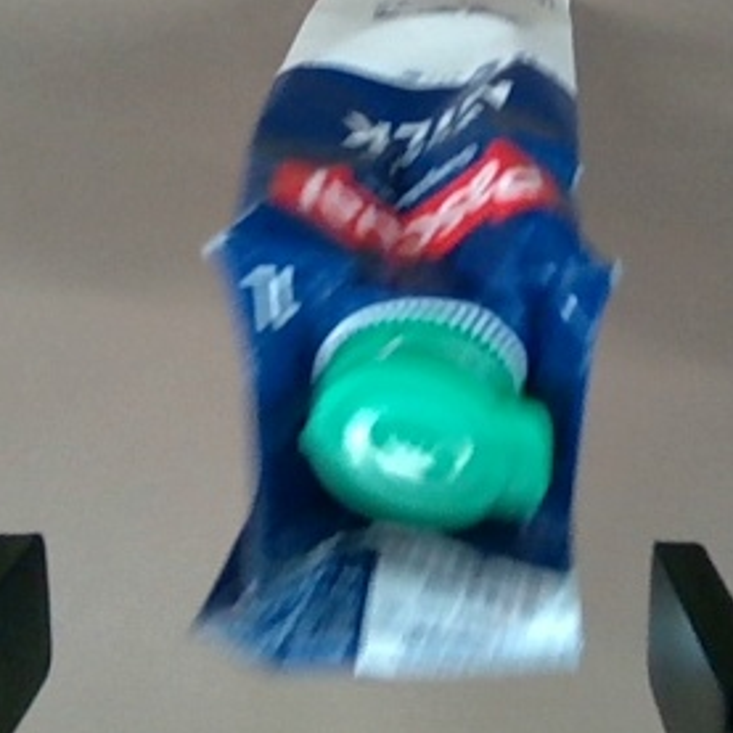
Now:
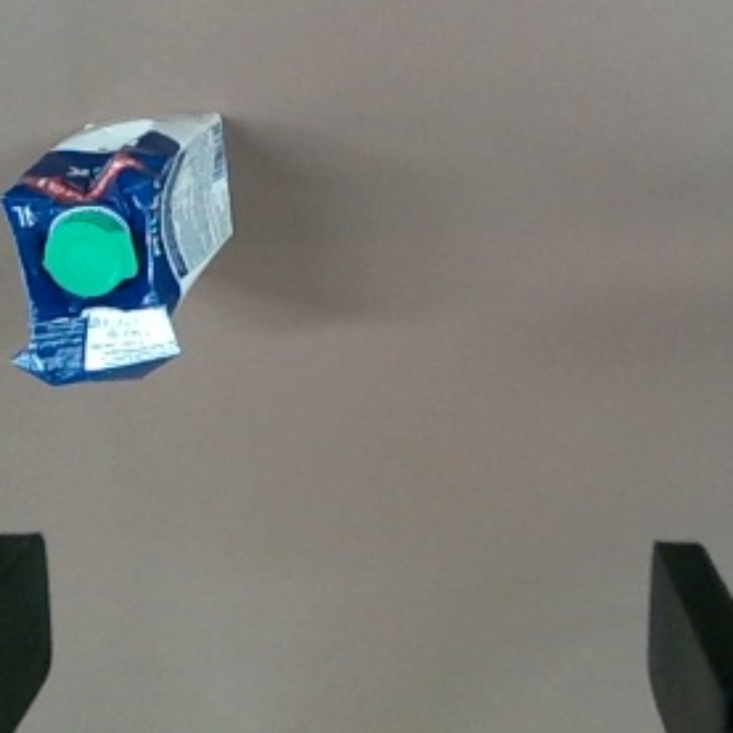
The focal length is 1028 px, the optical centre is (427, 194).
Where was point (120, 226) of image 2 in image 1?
[510, 376]
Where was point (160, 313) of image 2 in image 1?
[556, 580]
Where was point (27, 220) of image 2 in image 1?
[278, 310]
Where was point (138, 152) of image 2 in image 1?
[524, 130]
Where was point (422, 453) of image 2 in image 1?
out of view
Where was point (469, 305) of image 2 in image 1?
out of view
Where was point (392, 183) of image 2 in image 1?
out of view
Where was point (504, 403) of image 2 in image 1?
out of view
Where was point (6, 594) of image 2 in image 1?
on the gripper
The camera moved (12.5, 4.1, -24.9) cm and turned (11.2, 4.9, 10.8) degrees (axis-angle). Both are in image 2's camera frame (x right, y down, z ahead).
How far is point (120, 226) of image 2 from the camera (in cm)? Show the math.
In image 1: (510, 376)
Lens distortion: small
Corrected for the turn = (510, 376) rotated by (-11.2, -4.9, -10.8) degrees = (478, 579)
Parallax in x = 478 - 120 = 358 px
Pixels from centre = 478 - 427 = 51 px
Depth = (focal length * move right - pixels from centre * move ahead) / parallax = (1028 * 12.5 - 51 * (-24.9)) / 358 = (12850 - (-1269.9)) / 358 = 14119.9 / 358 = 39.4 cm
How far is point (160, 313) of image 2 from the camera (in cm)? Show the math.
In image 1: (556, 580)
Lens distortion: small
Corrected for the turn = (556, 580) rotated by (-11.2, -4.9, -10.8) degrees = (572, 797)
Parallax in y = 797 - 313 = 484 px
Pixels from centre = 797 - 194 = 603 px
Depth = (focal length * move down - pixels from centre * move ahead) / parallax = (1028 * 4.1 - 603 * (-24.9)) / 484 = (4214.8 - (-15014.7)) / 484 = 19229.5 / 484 = 39.7 cm
